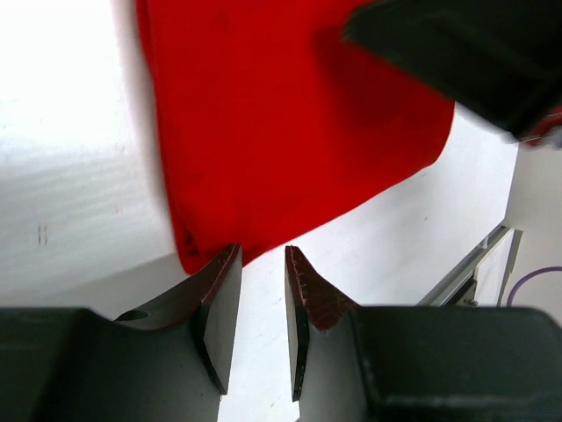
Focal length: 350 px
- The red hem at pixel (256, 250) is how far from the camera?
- 7.3 inches
